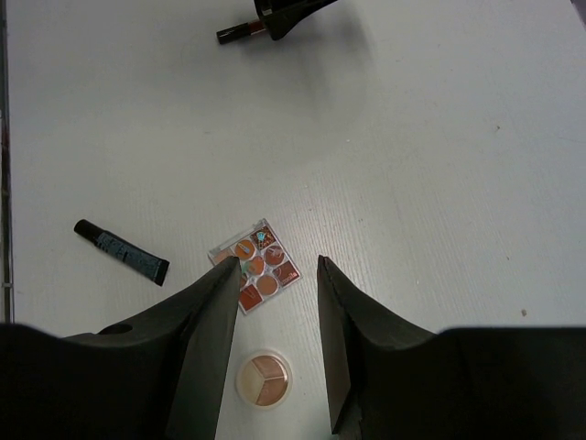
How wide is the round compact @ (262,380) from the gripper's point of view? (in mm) About 46 mm.
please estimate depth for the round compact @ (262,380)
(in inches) Close to 12.3 in.
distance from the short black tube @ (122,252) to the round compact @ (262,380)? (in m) Close to 0.174 m.
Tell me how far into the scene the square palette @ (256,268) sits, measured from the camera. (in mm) 348 mm.
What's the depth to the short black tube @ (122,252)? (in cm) Around 33.3 cm.
